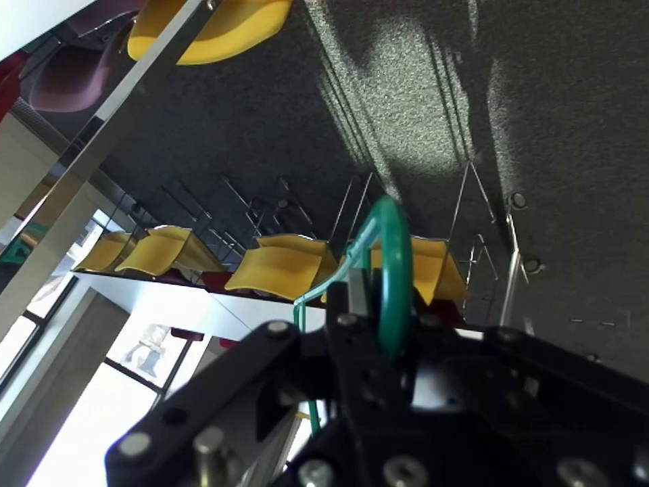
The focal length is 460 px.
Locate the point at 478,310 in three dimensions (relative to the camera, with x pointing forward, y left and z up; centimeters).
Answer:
(317.1, -100.2, -44.3)

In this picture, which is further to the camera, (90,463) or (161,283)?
(90,463)

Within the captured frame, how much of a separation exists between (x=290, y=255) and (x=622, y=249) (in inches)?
59.13

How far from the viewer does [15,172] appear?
10.776 feet

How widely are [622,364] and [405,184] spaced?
6.387ft

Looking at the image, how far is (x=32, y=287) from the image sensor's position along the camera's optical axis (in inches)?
134.83

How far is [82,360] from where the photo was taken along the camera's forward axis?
3.616 meters

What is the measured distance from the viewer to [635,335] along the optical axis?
279.3 cm

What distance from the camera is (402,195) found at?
2.434 m

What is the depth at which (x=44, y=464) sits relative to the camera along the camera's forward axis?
3743 millimetres

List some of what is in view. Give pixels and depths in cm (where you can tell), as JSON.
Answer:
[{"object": "pole", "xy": [60, 190], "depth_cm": 42.1}, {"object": "hanger", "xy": [393, 271]}]

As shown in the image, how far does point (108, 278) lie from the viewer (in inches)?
121.78

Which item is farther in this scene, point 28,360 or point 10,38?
point 28,360

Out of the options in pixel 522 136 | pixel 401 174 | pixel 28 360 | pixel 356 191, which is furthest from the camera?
pixel 28 360

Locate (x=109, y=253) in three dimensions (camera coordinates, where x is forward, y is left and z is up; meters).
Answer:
(3.112, 1.507, -0.069)

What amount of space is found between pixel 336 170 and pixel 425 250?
0.757m

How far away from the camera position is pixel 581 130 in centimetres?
178.6

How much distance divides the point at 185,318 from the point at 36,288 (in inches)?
51.44
